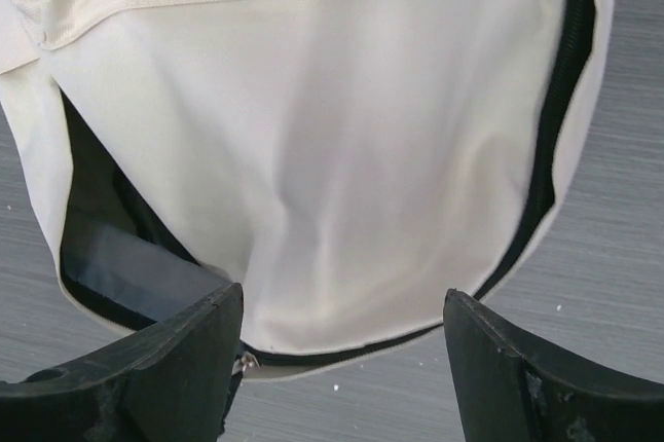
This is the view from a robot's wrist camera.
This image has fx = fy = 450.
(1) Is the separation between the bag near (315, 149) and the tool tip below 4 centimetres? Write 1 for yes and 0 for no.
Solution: 0
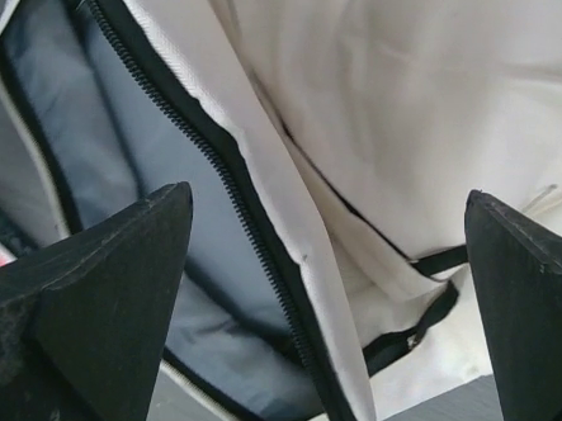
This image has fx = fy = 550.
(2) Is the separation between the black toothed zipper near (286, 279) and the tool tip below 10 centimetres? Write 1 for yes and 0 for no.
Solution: 1
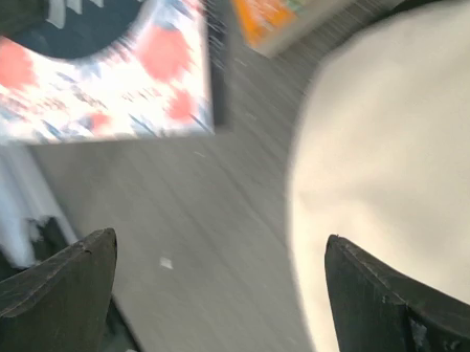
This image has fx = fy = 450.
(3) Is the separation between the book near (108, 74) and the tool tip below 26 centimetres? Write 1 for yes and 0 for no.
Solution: 1
